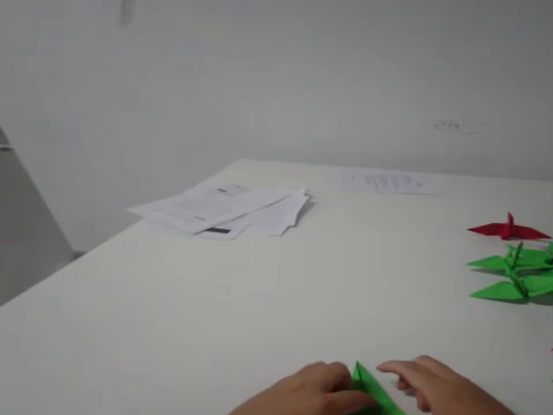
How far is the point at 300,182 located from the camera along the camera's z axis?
3.177ft

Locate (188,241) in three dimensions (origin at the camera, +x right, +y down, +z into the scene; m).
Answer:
(-0.150, 0.084, 0.697)

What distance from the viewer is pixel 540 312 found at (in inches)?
16.59

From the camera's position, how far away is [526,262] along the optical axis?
0.528 m

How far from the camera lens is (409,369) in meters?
0.295

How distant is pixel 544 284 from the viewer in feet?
1.471

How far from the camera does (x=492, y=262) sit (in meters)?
0.543

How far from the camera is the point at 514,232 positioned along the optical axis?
2.074ft

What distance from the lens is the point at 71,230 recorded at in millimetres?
1618

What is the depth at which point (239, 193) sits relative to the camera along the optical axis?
0.899 m
